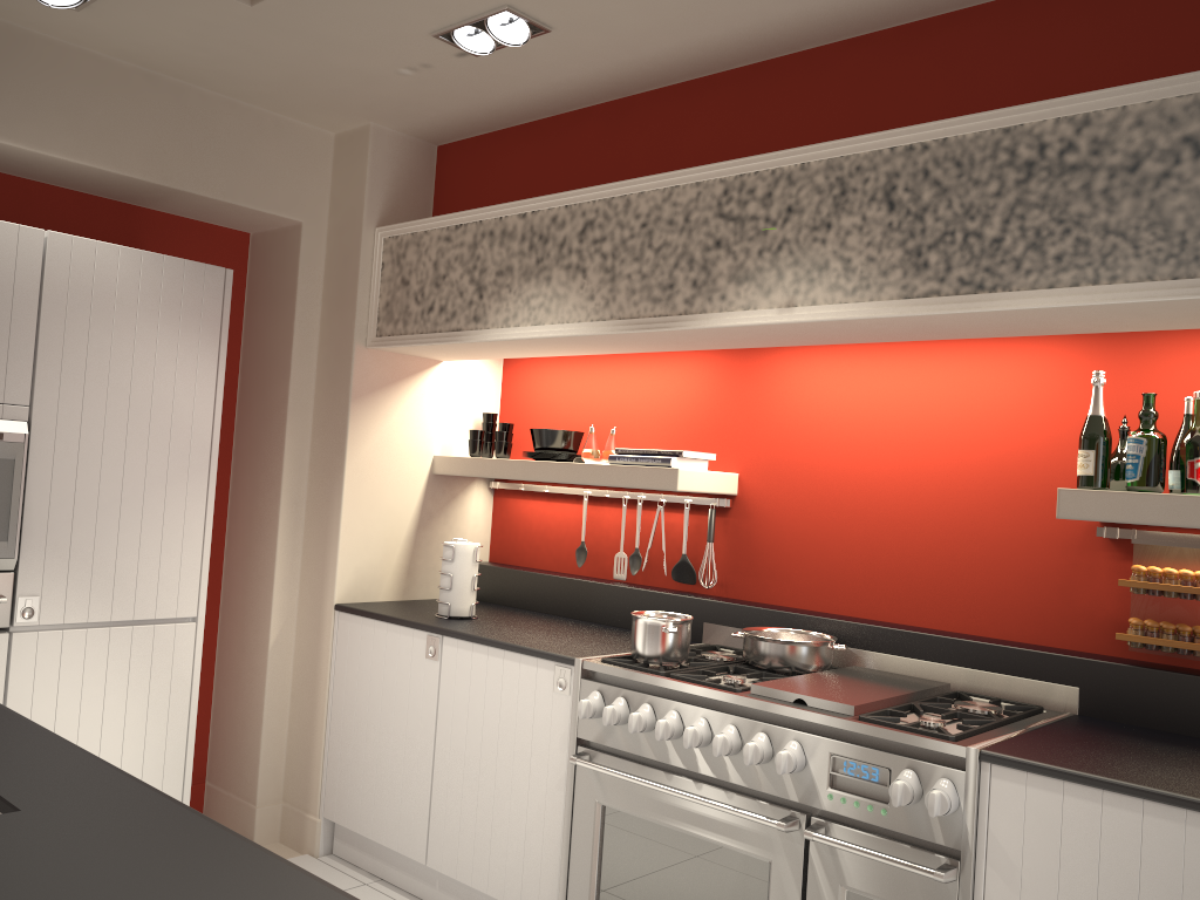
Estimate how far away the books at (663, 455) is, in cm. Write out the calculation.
Edge pixels: (611, 453), (715, 455)
Actual span ≈ 39.8 cm
Apparent span = sqrt((715 - 611)^2 + (455 - 453)^2) = 104 px
Focal length ≈ 1040 px
Depth = focal length * actual span / apparent span = 1040 * 39.8 / 104 = 398.0 cm
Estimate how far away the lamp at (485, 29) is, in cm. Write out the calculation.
Edge pixels: (434, 36), (550, 29)
Actual span ≈ 37.4 cm
Apparent span = sqrt((550 - 434)^2 + (36 - 29)^2) = 116 px
Depth = focal length * actual span / apparent span = 1040 * 37.4 / 116 = 335.3 cm
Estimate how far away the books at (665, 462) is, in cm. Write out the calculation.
Edge pixels: (608, 457), (708, 465)
Actual span ≈ 38.0 cm
Apparent span = sqrt((708 - 608)^2 + (465 - 457)^2) = 100 px
Depth = focal length * actual span / apparent span = 1040 * 38.0 / 100 = 395.2 cm
